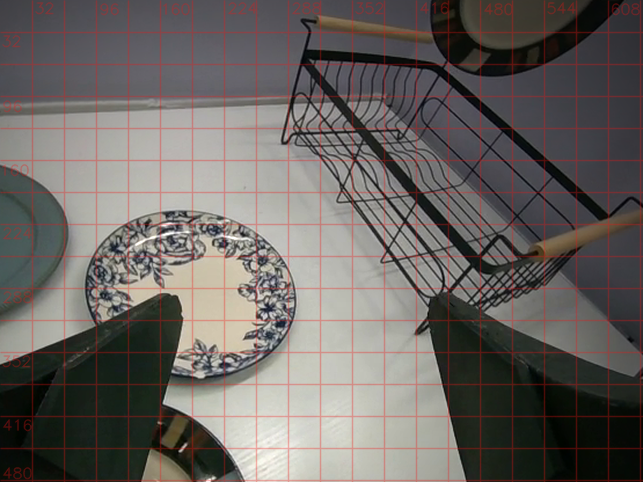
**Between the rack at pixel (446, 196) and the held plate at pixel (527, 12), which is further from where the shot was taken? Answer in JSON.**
{"estimate": "rack"}

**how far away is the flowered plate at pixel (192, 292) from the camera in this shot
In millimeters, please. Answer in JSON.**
{"estimate_mm": 486}

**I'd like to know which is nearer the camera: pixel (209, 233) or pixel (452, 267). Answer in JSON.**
{"estimate": "pixel (209, 233)"}

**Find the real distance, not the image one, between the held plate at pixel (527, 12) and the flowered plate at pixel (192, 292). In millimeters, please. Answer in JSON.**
{"estimate_mm": 450}

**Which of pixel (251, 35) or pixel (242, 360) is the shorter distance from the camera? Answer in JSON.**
{"estimate": "pixel (242, 360)"}

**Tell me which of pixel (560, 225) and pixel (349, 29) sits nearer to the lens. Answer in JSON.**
{"estimate": "pixel (349, 29)"}

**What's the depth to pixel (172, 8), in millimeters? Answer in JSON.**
{"estimate_mm": 643}

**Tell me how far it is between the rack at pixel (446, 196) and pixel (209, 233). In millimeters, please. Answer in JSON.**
{"estimate_mm": 462}

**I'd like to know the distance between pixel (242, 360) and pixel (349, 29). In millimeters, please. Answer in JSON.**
{"estimate_mm": 513}

